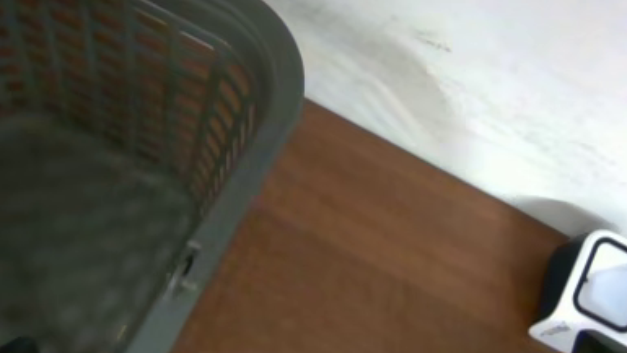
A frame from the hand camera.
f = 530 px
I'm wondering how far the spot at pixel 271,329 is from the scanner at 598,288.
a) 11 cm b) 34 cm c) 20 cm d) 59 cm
b
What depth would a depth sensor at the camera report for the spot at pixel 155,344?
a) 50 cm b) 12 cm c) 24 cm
c
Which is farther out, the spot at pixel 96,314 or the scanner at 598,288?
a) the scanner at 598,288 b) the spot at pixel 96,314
a
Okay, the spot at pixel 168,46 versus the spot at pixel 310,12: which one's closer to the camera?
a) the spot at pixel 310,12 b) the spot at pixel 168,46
b
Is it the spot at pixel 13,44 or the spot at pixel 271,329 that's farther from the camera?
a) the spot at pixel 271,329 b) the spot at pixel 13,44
a
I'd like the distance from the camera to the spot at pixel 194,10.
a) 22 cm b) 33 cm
b
